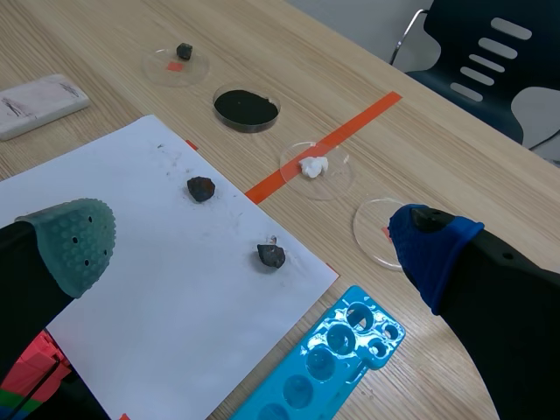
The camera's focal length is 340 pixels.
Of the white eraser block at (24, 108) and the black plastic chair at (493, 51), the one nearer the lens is the white eraser block.
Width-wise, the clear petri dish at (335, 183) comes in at 3.6in.
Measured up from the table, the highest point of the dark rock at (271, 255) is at 0.7in.
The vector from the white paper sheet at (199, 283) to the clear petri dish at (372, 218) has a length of 7.9in.
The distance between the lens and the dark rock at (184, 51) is 19.2in.
